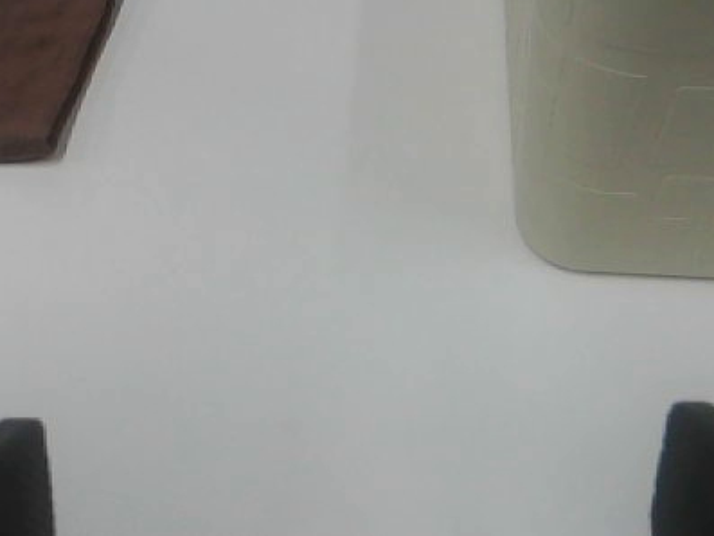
Ranking the spot at x=13, y=479 and the spot at x=585, y=236 by distance from the camera, which comes out farther?
A) the spot at x=585, y=236 B) the spot at x=13, y=479
A)
Which one is closer to the lens, the spot at x=506, y=4 or the spot at x=666, y=283, in this image?
A) the spot at x=506, y=4 B) the spot at x=666, y=283
B)
I'd like the distance from the camera to the spot at x=151, y=378.
A) 40.7 cm B) 27.5 cm C) 18.6 cm
A)
Give the 3D distance separating the spot at x=506, y=4 and the spot at x=151, y=378.
A) 69.4 cm B) 21.3 cm C) 46.8 cm D) 31.6 cm
D)
Find the distance between the spot at x=508, y=475 and the camera.
A) 37.8 cm B) 83.1 cm
A)
dist the spot at x=491, y=479 to the spot at x=666, y=283?
A) 13.7 cm B) 22.7 cm C) 37.5 cm
A)
What's the depth to the spot at x=491, y=479?
A) 18.4 cm B) 37.7 cm
B)
Checking: how far is the spot at x=13, y=479 from the spot at x=508, y=475?
A) 63.6 cm B) 29.7 cm
B)
